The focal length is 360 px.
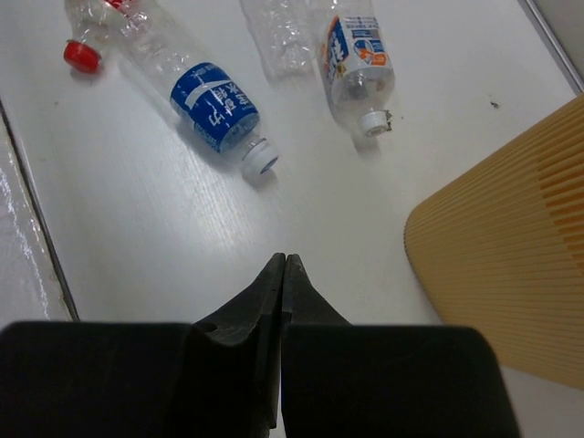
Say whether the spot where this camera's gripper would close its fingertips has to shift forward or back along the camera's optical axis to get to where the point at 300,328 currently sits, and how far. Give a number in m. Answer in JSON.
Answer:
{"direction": "back", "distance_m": 0.115}

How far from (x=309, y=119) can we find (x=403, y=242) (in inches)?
7.02

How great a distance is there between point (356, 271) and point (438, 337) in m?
0.359

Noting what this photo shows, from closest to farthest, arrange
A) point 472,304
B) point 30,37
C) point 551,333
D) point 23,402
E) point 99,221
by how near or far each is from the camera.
point 23,402
point 551,333
point 472,304
point 99,221
point 30,37

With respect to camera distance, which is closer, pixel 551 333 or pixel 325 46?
pixel 551 333

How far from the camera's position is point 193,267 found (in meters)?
0.352

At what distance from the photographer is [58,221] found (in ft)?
1.106

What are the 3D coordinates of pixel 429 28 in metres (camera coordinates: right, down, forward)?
(0.179, -0.260, 0.491)

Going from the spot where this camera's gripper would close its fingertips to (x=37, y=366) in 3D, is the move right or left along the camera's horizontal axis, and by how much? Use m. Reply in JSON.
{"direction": "left", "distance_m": 0.017}

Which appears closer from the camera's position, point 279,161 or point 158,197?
point 158,197

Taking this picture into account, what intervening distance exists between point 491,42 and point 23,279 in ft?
2.089

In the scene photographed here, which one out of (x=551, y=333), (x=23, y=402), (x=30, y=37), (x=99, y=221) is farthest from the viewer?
(x=30, y=37)

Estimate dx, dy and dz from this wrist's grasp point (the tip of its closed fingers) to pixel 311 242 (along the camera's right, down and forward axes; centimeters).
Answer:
(1.8, 0.9, 23.4)

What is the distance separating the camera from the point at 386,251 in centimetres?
39.8

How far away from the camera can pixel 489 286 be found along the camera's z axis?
28.2cm

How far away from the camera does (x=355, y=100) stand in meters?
0.389

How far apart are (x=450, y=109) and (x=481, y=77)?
79 mm

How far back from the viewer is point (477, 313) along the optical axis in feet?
1.032

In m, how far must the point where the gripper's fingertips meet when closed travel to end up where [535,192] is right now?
0.169

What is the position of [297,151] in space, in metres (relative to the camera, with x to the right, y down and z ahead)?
(-0.004, -0.074, 0.406)

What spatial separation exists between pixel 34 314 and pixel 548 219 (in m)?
0.405

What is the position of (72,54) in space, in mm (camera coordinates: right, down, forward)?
(-226, -161, 352)

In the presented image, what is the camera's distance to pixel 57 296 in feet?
1.051

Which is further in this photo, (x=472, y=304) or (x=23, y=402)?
(x=472, y=304)

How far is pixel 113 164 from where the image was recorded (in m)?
0.360

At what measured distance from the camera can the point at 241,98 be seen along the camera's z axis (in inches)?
13.57

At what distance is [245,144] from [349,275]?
0.173m
